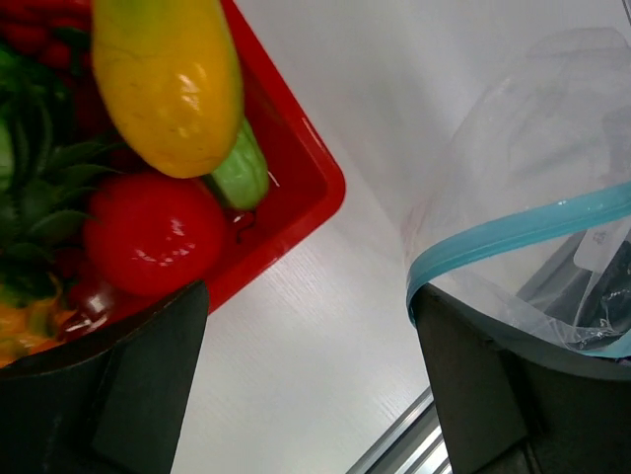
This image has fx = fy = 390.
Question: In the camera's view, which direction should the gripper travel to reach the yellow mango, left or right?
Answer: left

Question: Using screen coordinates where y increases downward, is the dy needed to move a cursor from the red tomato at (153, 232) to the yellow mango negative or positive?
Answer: negative

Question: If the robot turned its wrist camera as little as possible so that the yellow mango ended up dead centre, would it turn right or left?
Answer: left

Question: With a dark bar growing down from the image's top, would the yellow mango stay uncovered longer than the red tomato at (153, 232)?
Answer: no

